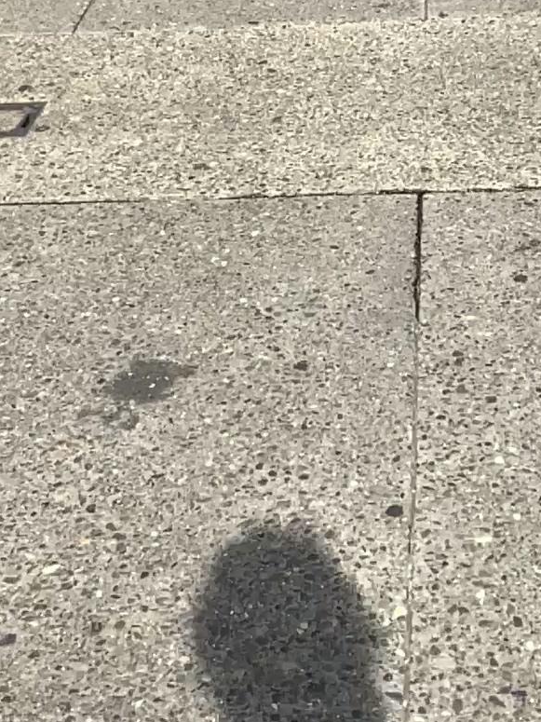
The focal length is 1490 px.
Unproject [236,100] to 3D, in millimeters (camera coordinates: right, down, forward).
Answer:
(-96, -724, 4102)

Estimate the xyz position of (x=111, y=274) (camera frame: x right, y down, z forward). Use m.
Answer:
(-0.35, -0.19, 3.27)

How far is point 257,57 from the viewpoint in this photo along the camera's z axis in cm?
436

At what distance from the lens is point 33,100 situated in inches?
167

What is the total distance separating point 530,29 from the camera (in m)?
4.31

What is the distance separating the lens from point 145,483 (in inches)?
102

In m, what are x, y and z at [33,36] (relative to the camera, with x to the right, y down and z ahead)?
(-0.75, -1.02, 4.66)

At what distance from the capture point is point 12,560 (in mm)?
2449

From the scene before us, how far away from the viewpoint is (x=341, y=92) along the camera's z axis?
408 cm

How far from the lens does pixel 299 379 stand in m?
2.84

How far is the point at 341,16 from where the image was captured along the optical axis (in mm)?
4556

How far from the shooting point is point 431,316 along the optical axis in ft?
9.81
